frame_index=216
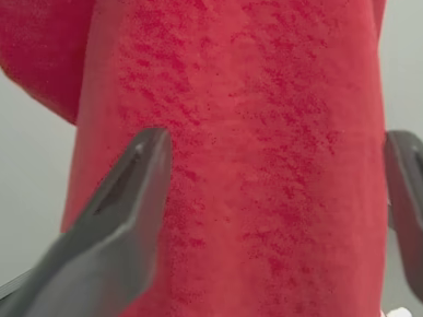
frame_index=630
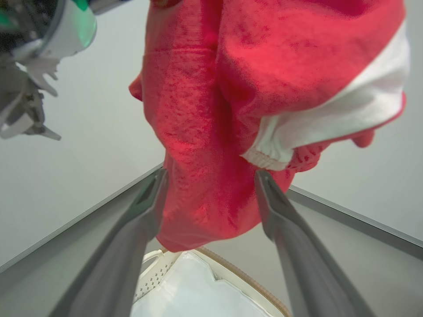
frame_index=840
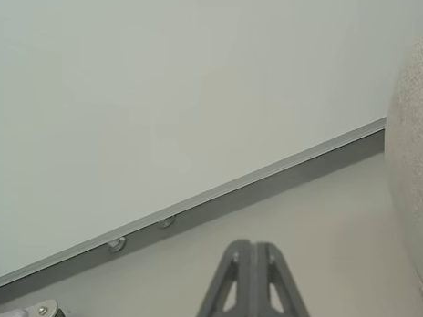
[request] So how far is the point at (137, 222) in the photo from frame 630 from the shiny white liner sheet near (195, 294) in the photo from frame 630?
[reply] 44 centimetres
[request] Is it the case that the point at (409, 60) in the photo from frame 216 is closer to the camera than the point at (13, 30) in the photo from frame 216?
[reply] no
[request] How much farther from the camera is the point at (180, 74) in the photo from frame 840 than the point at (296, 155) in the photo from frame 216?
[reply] 50 centimetres
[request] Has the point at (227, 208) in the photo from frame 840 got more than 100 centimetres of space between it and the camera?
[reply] no
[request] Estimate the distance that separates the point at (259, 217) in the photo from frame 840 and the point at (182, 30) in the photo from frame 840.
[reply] 32 centimetres
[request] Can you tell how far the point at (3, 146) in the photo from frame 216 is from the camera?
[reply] 58 centimetres
